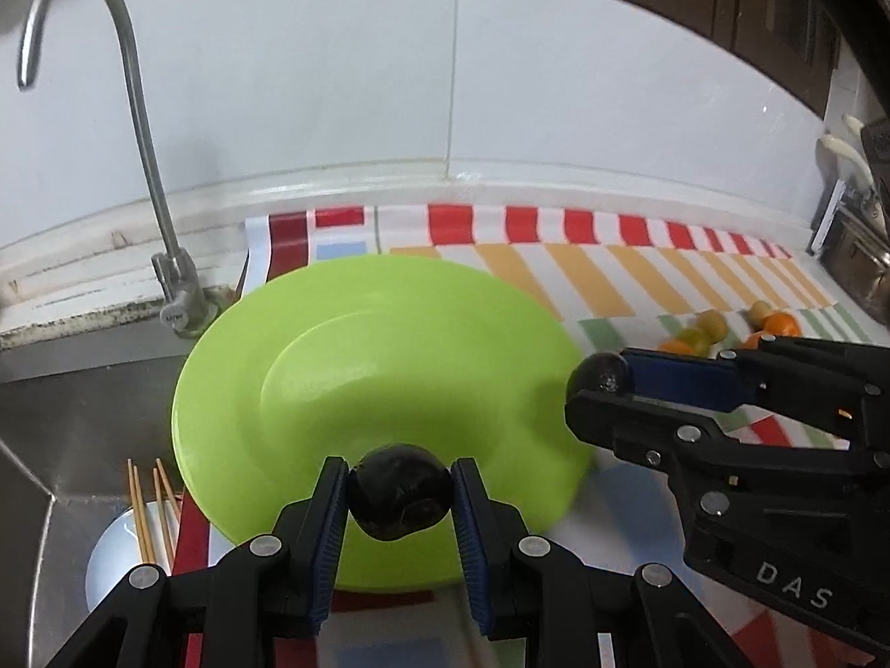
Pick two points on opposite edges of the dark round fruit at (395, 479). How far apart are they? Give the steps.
Physical size ≈ 2.6 cm
Endpoints: (383, 447), (415, 532)
Size in pixels = sqrt((415 - 383)^2 + (532 - 447)^2) = 91 px
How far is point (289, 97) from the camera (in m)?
0.27
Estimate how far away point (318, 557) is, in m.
0.08
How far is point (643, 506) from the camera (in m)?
0.17
